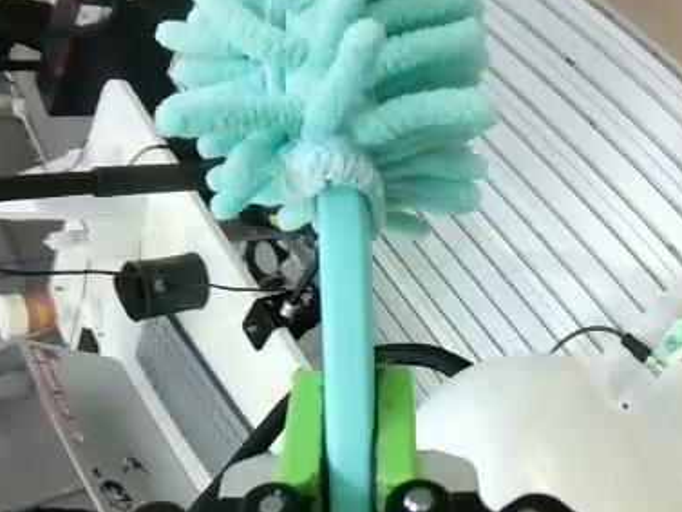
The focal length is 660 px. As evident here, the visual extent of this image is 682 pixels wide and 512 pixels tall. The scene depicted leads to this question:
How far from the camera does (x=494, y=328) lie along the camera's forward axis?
26.92 inches

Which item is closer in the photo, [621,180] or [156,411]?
[621,180]

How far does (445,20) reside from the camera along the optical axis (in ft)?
0.417

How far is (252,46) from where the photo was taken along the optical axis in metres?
0.122

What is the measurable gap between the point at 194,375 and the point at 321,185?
82.0 cm

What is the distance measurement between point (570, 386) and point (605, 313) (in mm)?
369

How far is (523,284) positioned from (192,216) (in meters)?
0.457

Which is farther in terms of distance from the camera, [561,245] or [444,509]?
[561,245]

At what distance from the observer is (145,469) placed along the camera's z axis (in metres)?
0.885

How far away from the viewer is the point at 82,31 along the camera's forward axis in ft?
6.266

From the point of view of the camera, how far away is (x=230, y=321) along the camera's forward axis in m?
0.836

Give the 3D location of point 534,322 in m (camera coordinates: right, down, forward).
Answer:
(0.200, 0.069, 0.651)

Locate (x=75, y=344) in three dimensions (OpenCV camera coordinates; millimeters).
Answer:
(-520, 174, 1195)

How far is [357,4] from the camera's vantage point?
117 mm

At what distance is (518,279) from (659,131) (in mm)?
214

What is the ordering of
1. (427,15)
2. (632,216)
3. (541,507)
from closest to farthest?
(541,507) < (427,15) < (632,216)

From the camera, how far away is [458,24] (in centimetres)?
12.6

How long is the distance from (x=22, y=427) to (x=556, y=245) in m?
2.627

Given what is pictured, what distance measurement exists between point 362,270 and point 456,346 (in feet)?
2.012

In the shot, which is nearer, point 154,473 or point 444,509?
point 444,509

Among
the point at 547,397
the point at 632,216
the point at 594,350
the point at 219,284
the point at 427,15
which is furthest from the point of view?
the point at 219,284

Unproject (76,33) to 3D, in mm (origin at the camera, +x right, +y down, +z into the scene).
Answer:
(-852, -720, 1904)

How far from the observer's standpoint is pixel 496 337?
0.683 m
